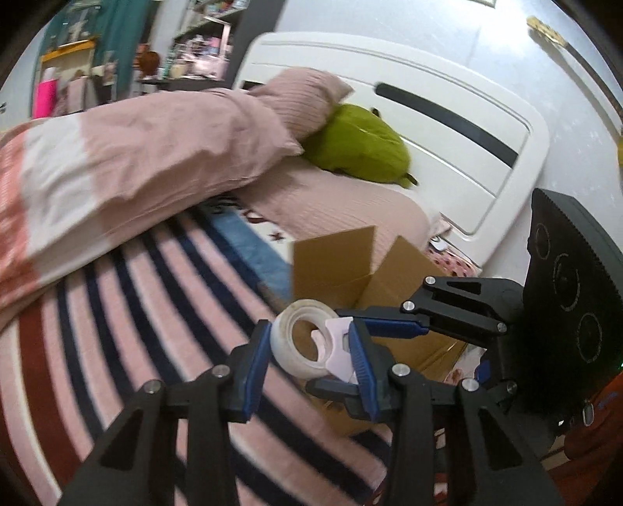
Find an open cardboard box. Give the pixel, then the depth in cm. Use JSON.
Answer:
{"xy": [350, 268], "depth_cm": 28.9}

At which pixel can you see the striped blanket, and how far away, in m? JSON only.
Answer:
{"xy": [136, 304], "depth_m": 0.289}

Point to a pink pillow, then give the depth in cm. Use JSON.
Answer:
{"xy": [300, 97], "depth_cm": 46.3}

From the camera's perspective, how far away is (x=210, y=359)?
272mm

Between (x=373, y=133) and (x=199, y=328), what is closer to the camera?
(x=199, y=328)

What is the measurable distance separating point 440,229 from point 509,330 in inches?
24.71

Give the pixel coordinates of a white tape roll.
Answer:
(301,338)

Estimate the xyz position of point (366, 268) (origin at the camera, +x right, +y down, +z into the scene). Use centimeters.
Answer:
(7.4, 0.8, 30.9)

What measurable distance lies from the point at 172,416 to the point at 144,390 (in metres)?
0.01

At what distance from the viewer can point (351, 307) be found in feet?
1.13

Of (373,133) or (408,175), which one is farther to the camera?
(408,175)

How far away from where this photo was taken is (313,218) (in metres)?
0.49

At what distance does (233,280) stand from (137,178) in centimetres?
25.0

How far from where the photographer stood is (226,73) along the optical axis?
983mm

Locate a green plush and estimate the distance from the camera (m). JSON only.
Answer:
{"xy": [358, 143], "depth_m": 0.575}

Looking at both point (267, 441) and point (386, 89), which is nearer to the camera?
point (267, 441)

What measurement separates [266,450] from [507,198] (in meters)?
0.80

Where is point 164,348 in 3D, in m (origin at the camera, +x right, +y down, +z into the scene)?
(-0.192, 0.113, 0.258)

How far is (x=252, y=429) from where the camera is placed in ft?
0.72

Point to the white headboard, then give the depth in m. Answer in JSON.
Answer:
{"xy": [447, 129], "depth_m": 0.556}

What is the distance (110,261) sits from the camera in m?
0.32

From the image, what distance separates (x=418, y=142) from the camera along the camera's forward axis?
0.63 m

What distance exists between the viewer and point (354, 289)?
0.31m
